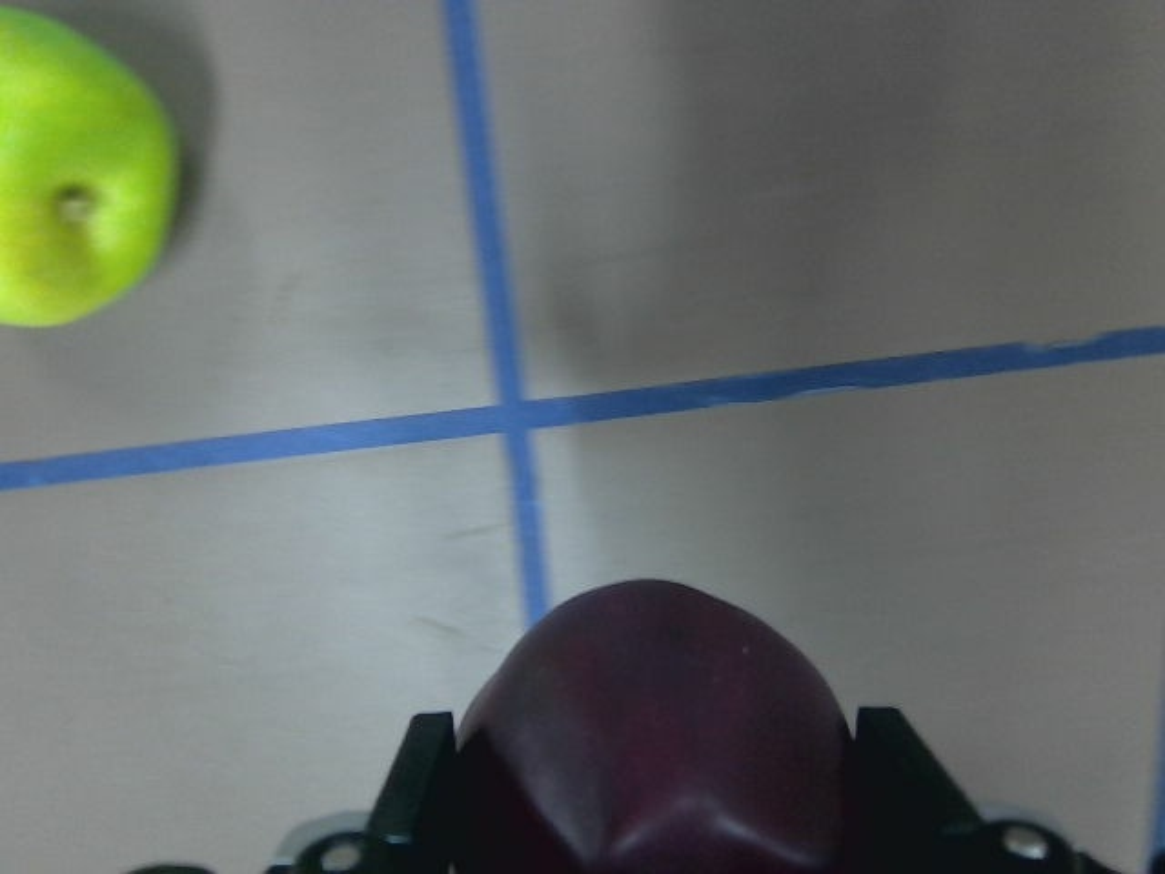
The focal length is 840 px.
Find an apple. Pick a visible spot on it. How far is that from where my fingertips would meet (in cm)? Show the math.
Where the fingertips would meet: pixel (652, 743), depth: about 16.0 cm
Apple: pixel (86, 135), depth: about 22.3 cm
Ahead = object depth - fingertip depth = 22.3 - 16.0 = 6.3 cm
Right of the fingertips: about -14.5 cm
Down from the fingertips: about -13.8 cm
Total distance = sqrt(ahead^2 + right^2 + down^2) = sqrt(6.3^2 + (-14.5)^2 + (-13.8)^2) = 21.0 cm
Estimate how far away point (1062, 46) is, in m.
0.260
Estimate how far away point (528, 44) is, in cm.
25.8
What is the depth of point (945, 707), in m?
0.326
